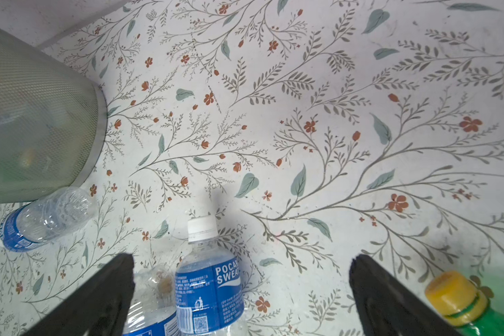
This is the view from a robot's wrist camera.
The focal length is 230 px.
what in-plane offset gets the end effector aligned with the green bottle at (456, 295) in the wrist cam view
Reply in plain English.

About 14.6 centimeters right and 7.2 centimeters down.

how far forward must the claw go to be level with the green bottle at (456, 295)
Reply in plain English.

Roughly 3.4 centimeters.

